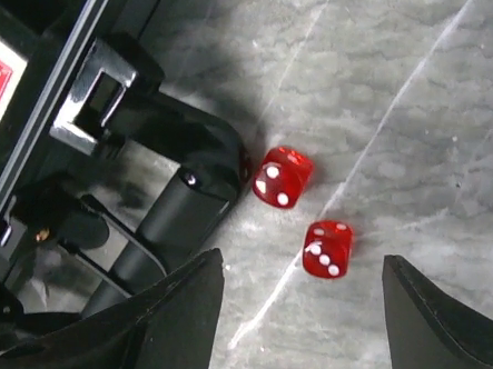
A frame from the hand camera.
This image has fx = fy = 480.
The breadth of the red dice at pixel <285, 170> is about 2 cm.
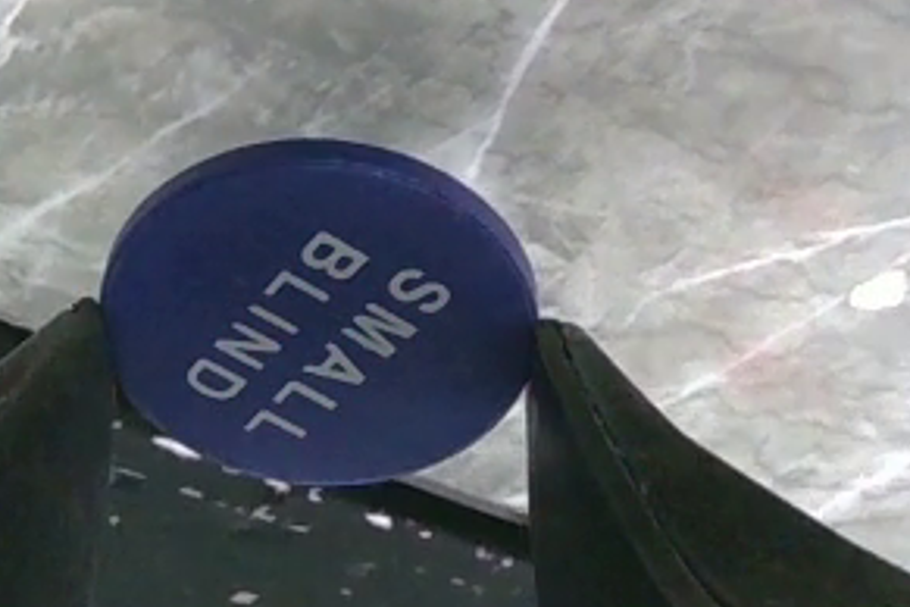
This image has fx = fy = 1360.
The breadth of the blue disc at pixel <314, 295> is about 5 cm.
